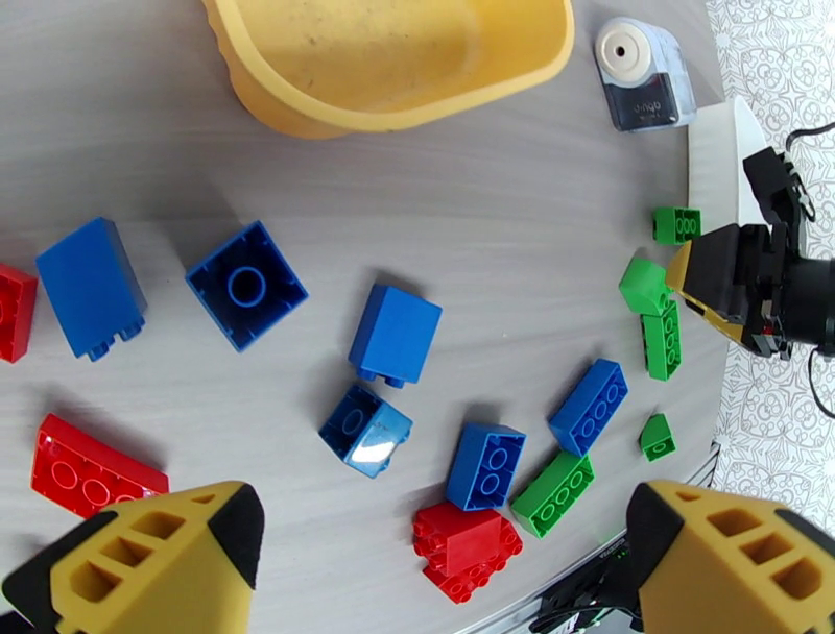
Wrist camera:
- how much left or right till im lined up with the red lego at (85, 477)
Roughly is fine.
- 5 inches left.
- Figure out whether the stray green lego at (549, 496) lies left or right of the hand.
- Right.
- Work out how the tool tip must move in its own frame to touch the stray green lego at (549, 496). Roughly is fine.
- Move 3 inches right, 6 inches down and 5 inches forward.
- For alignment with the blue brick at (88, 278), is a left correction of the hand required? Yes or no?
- Yes.
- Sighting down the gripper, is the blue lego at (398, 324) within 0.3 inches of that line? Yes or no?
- No.
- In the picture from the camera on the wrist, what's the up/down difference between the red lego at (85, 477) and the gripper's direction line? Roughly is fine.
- 1 inch down.
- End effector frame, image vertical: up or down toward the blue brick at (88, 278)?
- Up.
